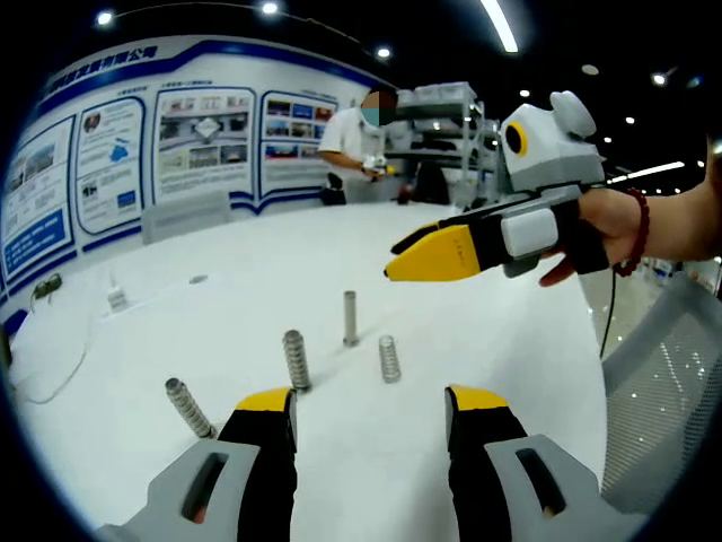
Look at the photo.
Out of the point at (463, 94) and the point at (310, 373), closest to the camera is the point at (310, 373).
When the point at (392, 370) and the point at (306, 101) are compared by distance to the camera, the closer is the point at (392, 370).
Relative to the camera, the point at (422, 220) sits at a depth of nine hundred seventy-one millimetres.
